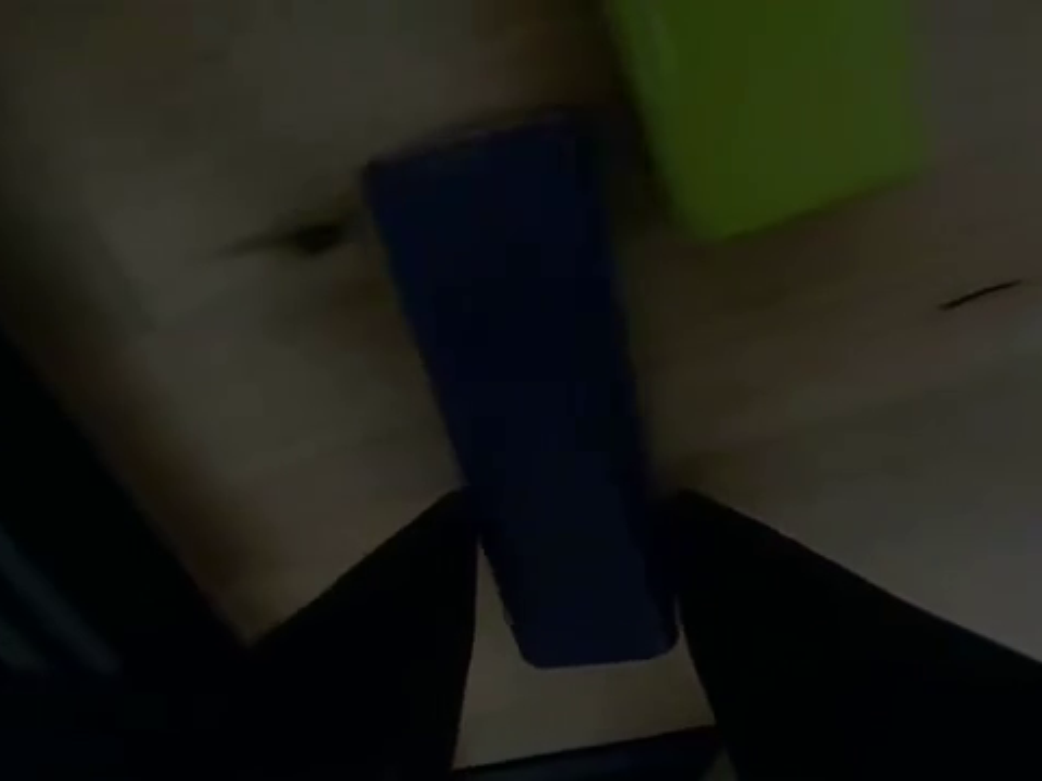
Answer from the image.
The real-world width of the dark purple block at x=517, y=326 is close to 2.4 centimetres.
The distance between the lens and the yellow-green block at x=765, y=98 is 6.3 centimetres.
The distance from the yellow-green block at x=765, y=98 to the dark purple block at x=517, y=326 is 3.4 centimetres.
